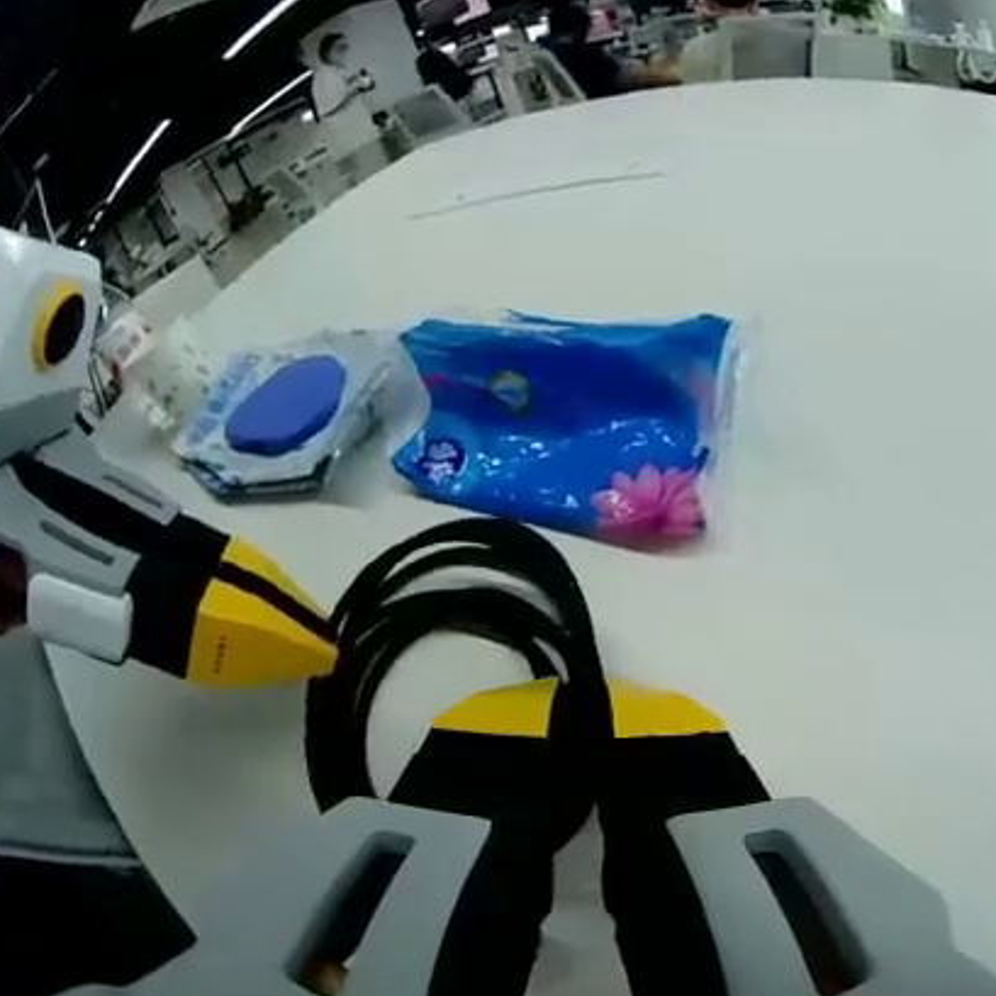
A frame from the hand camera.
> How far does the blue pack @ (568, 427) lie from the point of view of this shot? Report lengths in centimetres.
19.1 centimeters
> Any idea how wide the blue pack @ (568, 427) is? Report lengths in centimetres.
7.4 centimeters
